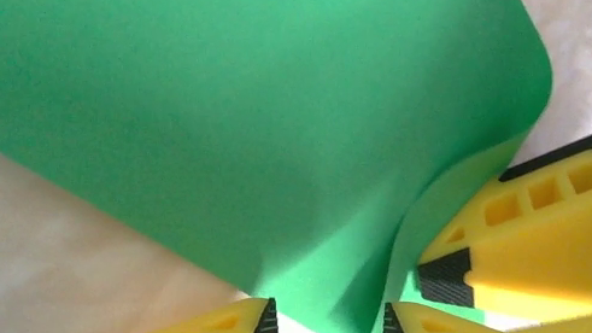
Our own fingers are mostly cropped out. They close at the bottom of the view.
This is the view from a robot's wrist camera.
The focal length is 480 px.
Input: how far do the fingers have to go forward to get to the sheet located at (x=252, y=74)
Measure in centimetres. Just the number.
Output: 1.4
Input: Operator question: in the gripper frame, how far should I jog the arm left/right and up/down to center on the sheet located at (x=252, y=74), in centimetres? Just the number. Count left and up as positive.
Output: [+1.4, +4.7]
